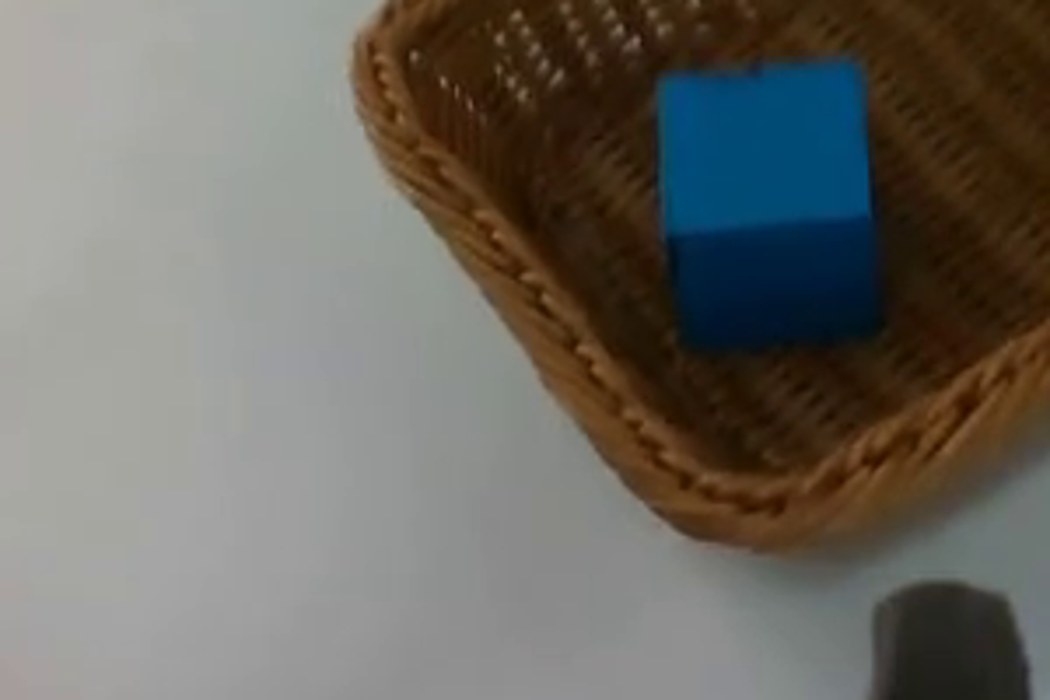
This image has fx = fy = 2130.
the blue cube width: 1.9 in
